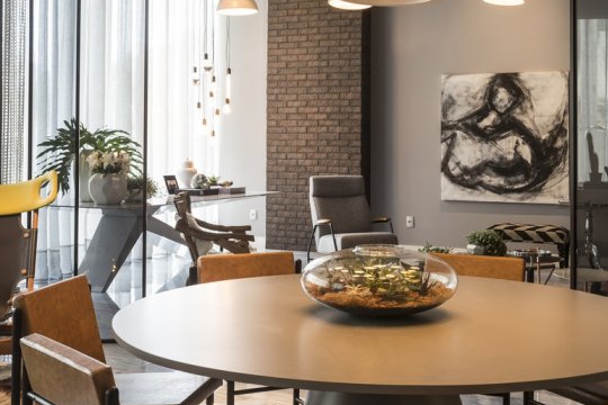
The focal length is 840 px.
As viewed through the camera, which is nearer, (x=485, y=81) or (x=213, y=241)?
(x=213, y=241)

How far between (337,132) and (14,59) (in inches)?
159

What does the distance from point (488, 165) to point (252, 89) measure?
2.98m

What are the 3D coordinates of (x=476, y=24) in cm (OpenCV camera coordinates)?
(172, -178, 831)

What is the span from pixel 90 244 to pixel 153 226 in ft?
6.38

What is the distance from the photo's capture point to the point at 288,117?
29.8 ft

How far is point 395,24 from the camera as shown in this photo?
874cm

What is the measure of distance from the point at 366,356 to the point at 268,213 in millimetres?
7486

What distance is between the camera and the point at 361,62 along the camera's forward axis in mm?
8646

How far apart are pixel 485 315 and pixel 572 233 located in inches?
91.6

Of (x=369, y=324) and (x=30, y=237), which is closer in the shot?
(x=369, y=324)

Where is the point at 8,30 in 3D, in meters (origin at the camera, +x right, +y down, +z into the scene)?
(-1.91, -1.11, 5.47)

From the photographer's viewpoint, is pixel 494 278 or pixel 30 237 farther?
pixel 30 237

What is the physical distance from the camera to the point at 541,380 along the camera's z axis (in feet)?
5.33

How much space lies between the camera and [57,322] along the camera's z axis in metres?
2.43

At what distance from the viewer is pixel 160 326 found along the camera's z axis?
2105 millimetres

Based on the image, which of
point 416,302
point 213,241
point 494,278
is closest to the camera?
point 416,302

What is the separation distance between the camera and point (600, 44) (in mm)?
4286

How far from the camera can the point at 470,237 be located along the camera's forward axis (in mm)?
5481

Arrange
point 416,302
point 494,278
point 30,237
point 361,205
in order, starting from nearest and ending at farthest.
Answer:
1. point 416,302
2. point 494,278
3. point 30,237
4. point 361,205

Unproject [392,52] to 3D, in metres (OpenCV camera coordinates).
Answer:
(0.93, -1.58, 8.77)

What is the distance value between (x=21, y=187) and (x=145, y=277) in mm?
1038

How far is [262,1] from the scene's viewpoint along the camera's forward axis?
377 inches
